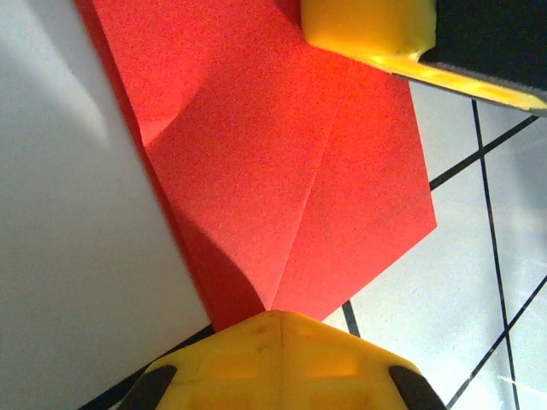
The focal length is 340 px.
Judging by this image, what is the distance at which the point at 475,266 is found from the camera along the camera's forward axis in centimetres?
15.8

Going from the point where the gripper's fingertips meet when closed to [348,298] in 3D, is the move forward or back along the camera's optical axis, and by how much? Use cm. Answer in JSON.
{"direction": "forward", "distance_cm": 1.7}

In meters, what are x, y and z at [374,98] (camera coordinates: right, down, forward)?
(0.034, -0.036, 0.112)

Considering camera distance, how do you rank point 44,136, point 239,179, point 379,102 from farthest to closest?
point 379,102, point 239,179, point 44,136

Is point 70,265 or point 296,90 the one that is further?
point 296,90

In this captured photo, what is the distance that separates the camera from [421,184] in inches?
5.10

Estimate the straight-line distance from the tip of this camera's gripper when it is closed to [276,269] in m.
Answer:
0.02

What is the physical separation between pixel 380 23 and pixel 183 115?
47 millimetres

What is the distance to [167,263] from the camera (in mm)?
78

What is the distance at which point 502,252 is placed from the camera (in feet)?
0.56

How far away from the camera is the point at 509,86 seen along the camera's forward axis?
0.216ft

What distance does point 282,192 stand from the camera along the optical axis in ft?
0.31

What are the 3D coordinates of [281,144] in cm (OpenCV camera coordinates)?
(0.3, -1.7, 9.2)

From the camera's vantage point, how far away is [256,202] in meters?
0.09

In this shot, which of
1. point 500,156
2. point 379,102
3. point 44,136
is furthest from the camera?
point 500,156

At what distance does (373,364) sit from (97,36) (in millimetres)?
84

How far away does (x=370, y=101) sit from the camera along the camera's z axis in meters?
0.11

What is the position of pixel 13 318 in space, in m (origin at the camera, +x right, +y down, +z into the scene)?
(-0.048, 0.021, 0.062)

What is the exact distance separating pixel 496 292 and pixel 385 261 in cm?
9.3

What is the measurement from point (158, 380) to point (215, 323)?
0.083 feet

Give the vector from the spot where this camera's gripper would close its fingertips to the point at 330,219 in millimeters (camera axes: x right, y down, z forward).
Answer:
(17, -30, 10)

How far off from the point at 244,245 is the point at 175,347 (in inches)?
1.15

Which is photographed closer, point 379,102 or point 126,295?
point 126,295

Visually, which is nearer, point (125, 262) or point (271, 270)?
point (125, 262)

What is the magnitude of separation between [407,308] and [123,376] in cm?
10.2

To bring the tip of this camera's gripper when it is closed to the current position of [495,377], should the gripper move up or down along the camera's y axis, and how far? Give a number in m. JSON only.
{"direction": "down", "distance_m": 0.056}

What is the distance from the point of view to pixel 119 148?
2.78 inches
